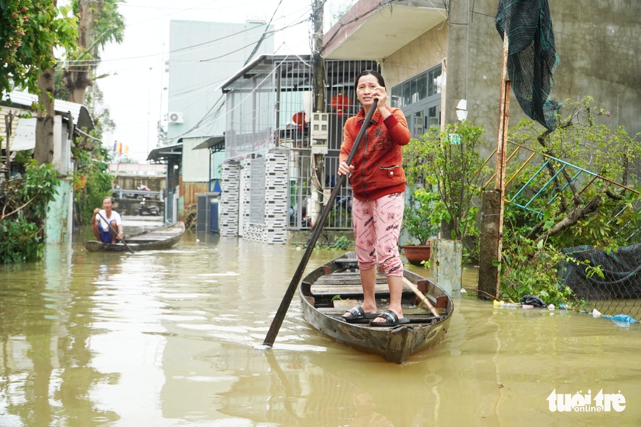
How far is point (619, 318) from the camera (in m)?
6.25
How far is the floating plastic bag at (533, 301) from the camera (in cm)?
711.7
